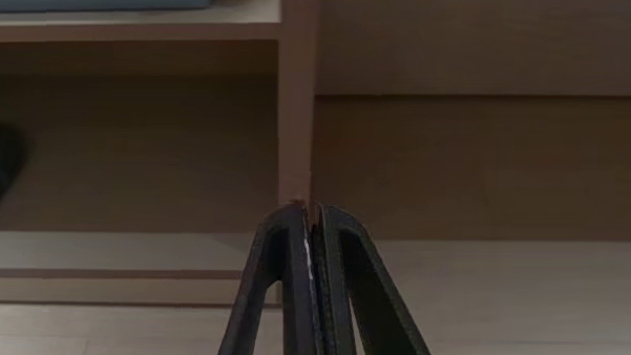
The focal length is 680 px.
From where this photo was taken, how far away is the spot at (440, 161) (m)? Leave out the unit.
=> 1.22
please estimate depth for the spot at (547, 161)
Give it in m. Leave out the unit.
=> 1.22
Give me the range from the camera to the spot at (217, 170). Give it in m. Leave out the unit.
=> 1.06
